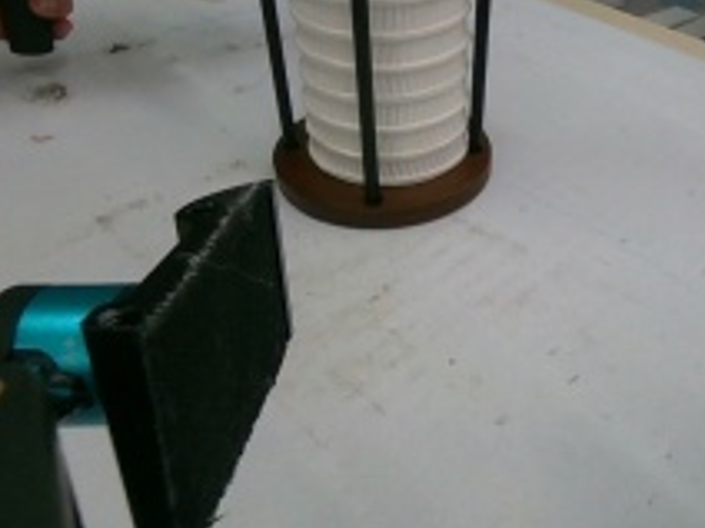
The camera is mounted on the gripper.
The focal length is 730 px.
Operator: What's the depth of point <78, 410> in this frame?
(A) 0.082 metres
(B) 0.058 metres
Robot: A
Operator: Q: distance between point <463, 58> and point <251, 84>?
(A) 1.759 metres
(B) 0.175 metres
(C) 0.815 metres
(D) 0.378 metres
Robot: B
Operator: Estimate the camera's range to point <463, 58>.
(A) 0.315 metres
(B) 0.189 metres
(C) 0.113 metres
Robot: A
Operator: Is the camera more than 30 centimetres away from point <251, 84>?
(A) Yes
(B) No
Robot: A
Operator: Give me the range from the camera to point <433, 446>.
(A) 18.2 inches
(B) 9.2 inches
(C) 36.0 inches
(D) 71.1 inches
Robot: B
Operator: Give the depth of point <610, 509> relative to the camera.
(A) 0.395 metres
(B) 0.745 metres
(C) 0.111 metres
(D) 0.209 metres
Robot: D
